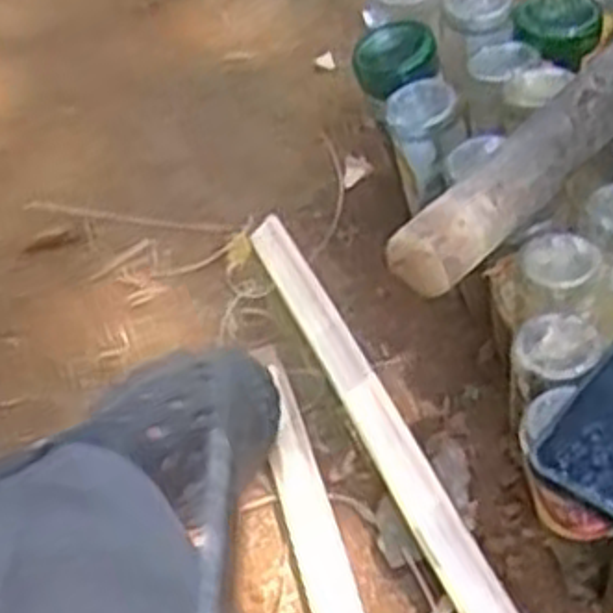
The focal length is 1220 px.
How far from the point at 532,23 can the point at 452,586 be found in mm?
457

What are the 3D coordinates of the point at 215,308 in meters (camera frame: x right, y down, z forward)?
(-0.078, 0.002, 1.047)

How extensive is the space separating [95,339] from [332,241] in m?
0.23

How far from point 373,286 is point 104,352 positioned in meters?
0.24

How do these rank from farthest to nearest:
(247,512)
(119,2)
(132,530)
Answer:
(119,2) > (247,512) > (132,530)

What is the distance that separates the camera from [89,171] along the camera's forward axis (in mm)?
1163

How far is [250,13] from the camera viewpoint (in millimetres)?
1302

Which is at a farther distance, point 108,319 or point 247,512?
point 108,319

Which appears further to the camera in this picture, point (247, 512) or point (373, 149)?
point (373, 149)

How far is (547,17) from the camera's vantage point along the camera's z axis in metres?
0.99

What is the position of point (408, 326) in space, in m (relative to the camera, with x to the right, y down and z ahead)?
(0.086, 0.018, 1.033)

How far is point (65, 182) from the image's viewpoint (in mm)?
1154

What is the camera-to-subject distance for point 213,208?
112.6 centimetres

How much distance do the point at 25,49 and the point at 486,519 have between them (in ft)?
2.35

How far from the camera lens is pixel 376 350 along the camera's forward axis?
103.0cm

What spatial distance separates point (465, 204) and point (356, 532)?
284 millimetres

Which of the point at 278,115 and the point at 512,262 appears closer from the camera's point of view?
the point at 512,262

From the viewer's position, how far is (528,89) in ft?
3.05

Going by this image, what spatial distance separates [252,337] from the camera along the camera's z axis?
39.80 inches

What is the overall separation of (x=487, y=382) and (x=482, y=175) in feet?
0.71

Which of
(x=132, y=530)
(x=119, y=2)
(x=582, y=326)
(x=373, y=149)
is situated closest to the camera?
(x=132, y=530)

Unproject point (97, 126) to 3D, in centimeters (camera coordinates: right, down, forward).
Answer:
(-20.6, -17.7, 120.0)

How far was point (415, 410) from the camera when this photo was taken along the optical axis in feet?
3.20
